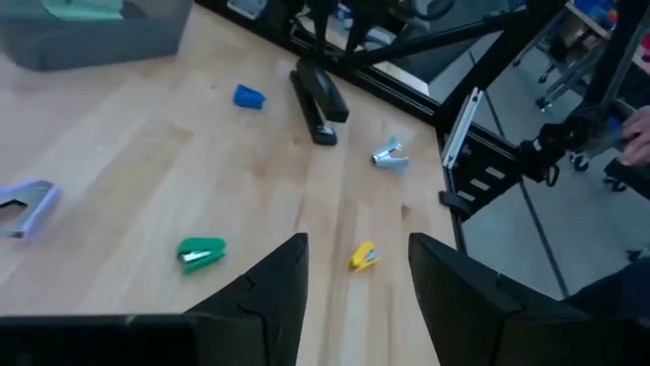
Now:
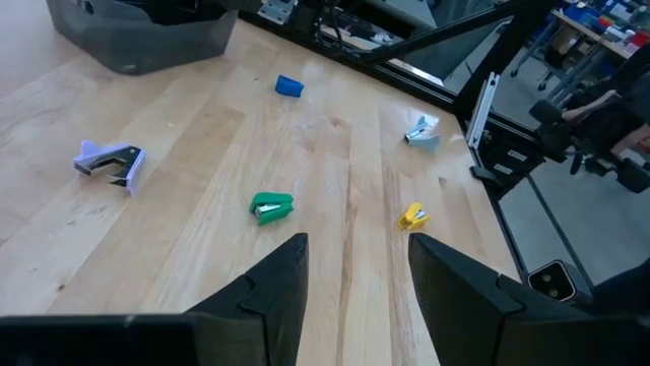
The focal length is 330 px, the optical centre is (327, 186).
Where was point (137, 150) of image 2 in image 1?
[48, 187]
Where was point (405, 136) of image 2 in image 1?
[372, 157]
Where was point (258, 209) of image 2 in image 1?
[183, 258]
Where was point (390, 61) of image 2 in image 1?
[373, 65]
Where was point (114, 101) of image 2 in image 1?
[33, 118]
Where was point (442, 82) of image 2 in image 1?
[427, 88]
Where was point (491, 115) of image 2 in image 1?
[472, 129]
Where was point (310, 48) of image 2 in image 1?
[284, 46]
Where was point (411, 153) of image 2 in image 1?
[376, 175]
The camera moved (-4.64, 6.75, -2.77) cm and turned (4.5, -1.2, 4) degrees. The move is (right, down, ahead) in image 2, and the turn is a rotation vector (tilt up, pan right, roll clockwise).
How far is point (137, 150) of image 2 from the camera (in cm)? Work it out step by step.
Match in image 1: (48, 187)
Lens distortion: small
With the camera's turn undone = (48, 187) rotated by (-4.5, 1.2, -4) degrees = (60, 232)
Shift in y = 232 - 150 = 82 px
Pixels from centre = 232 - 186 = 46 px
Depth = (focal length · move down - pixels from centre · move ahead) / shift = (330 · 6.75 - 46 · (-2.77)) / 82 = (2227.5 - (-127.42)) / 82 = 2354.92 / 82 = 28.7 cm
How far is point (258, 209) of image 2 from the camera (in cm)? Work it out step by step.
Match in image 1: (183, 258)
Lens distortion: small
With the camera's turn undone = (183, 258) rotated by (-4.5, 1.2, -4) degrees = (194, 295)
Shift in y = 295 - 209 = 86 px
Pixels from centre = 295 - 186 = 109 px
Depth = (focal length · move down - pixels from centre · move ahead) / shift = (330 · 6.75 - 109 · (-2.77)) / 86 = (2227.5 - (-301.93)) / 86 = 2529.43 / 86 = 29.4 cm
